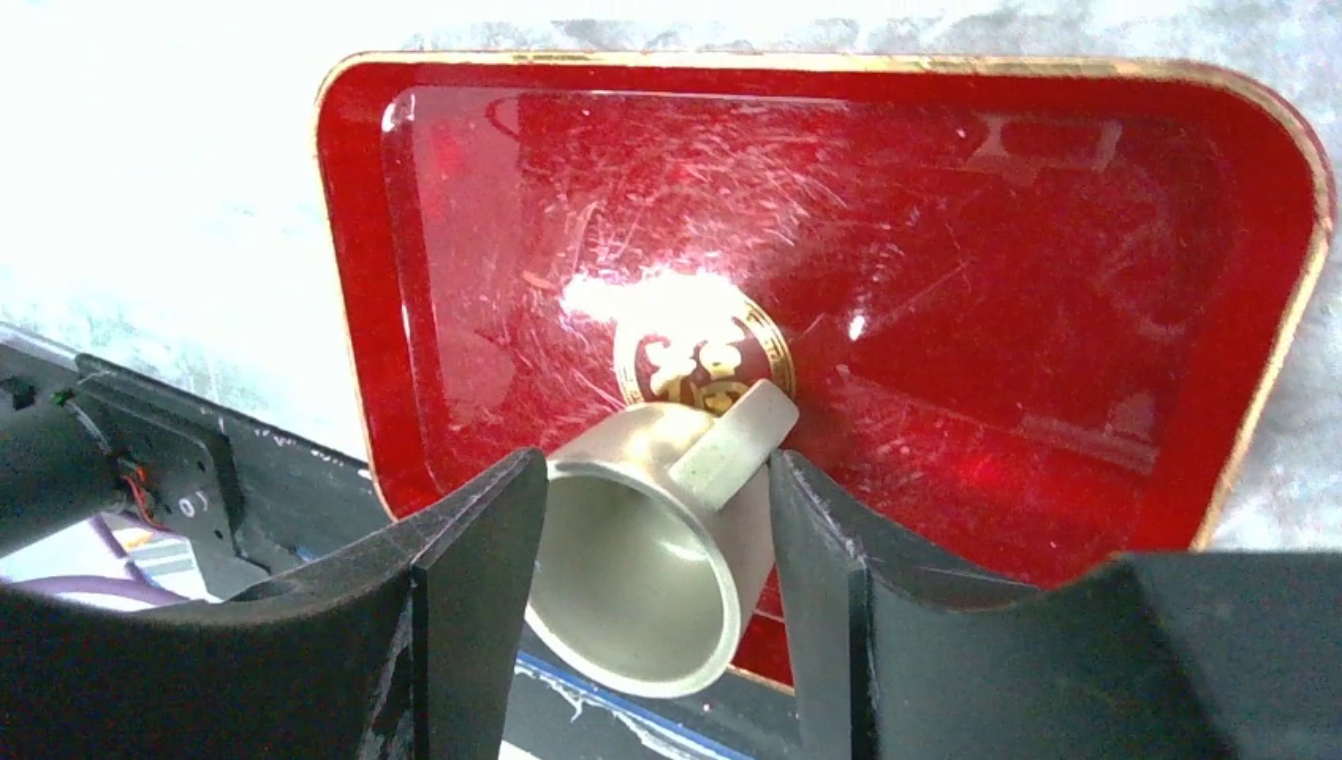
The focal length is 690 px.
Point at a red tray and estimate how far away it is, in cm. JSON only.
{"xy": [999, 246], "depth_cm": 15.1}
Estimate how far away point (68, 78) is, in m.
0.277
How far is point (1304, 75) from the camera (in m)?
0.121
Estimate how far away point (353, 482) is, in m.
0.290
